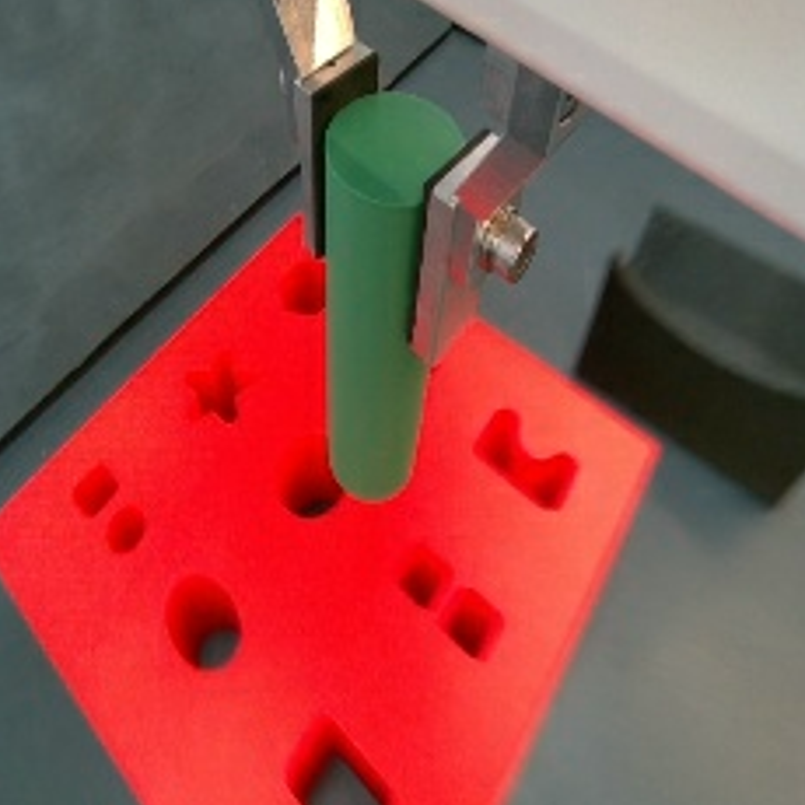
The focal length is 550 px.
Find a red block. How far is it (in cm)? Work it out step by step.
Position in the image: (421, 645)
Opposite edges: (71, 438), (547, 699)
Apparent size = sqrt((547 - 71)^2 + (699 - 438)^2) = 543 px
True size ≈ 23.6 cm
Depth = focal length * true size / apparent size = 550 * 23.6 / 543 = 23.9 cm
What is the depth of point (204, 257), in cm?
40.7
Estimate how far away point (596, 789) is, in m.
0.235
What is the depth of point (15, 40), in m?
0.340
